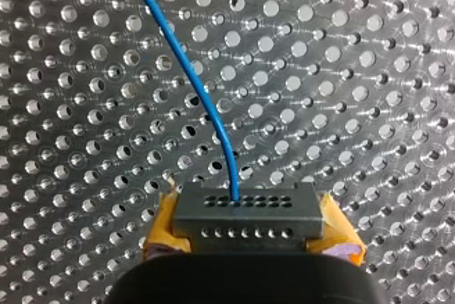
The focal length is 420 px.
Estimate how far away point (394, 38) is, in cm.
24.2
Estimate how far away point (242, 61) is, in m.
0.25
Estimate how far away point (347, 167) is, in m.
0.26
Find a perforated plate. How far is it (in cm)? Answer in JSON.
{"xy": [364, 67], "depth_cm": 24.7}
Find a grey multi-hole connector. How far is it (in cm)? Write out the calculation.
Pixel: (267, 222)
Edge pixels: (174, 217), (322, 217)
Span in pixels = 322 - 174 = 148 px
Real span ≈ 4.0 cm
Distance = focal length × real span / span in pixels = 420 × 4.0 / 148 = 11.4 cm
